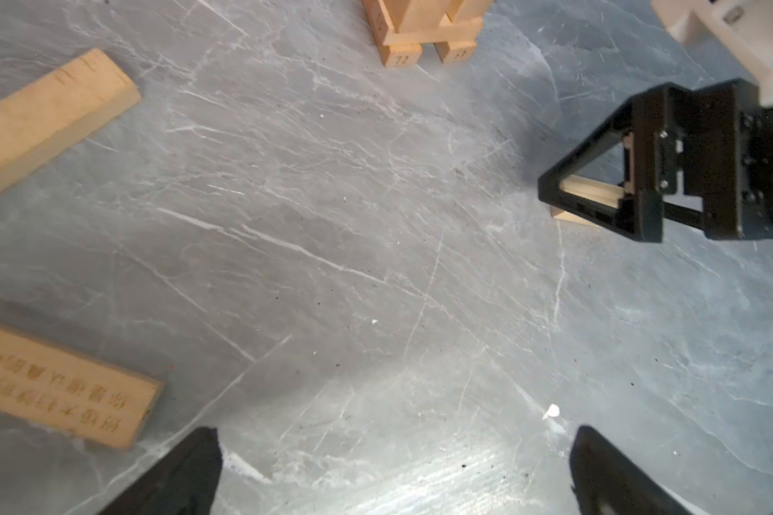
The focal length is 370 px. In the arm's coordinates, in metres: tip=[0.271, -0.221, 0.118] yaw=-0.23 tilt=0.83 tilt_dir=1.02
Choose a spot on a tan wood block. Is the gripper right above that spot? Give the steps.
Tan wood block: at (19, 375)
Spot straight below the gripper: (324, 406)
Error right in the image: about -0.123 m
Error up in the image: about 0.016 m
Image right, in the arm's axes = (cos(yaw), sin(yaw)) = (cos(-0.23), sin(-0.23)) = (0.974, -0.228)
Image up, in the arm's axes = (-sin(yaw), cos(yaw)) = (0.228, 0.974)
Move = error right * image right + error up * image up = -0.123 * (0.974, -0.228) + 0.016 * (0.228, 0.974) = (-0.116, 0.044) m
New position = tip + move = (0.271, -0.221) + (-0.116, 0.044) = (0.155, -0.177) m
Distance to move = sqrt((-0.116)^2 + 0.044^2) = 0.124 m
Lined up (within 0.02 m)? 0.124 >= 0.02, so no
